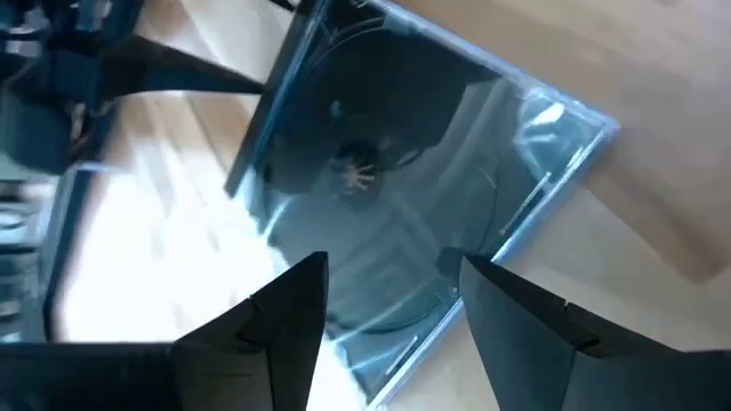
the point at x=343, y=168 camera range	15.3 cm
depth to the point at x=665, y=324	8.6 cm
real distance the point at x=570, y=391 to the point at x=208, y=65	20.5 cm
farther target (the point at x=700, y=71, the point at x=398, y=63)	the point at x=398, y=63
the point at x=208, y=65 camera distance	19.2 cm
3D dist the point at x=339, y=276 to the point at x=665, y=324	10.5 cm
